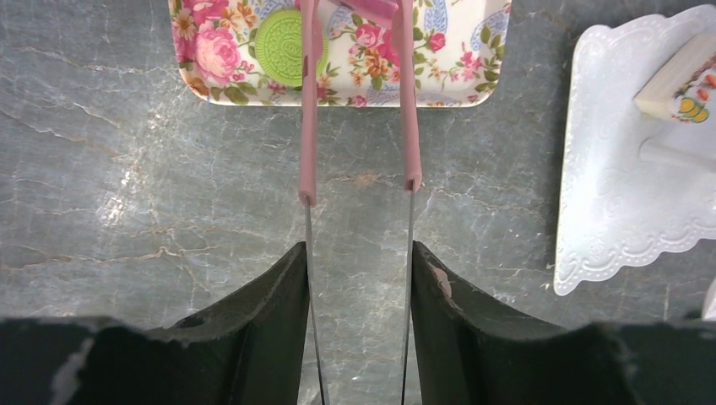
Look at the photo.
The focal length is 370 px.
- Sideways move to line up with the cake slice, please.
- right 26.0cm
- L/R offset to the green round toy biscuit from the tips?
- left 4.8cm
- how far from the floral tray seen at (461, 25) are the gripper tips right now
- 19.3cm
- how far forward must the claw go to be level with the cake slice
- 17.6cm
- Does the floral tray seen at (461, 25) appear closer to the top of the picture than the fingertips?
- yes
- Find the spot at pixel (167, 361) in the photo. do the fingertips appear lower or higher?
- higher
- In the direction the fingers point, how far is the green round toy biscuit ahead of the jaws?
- 13.0cm
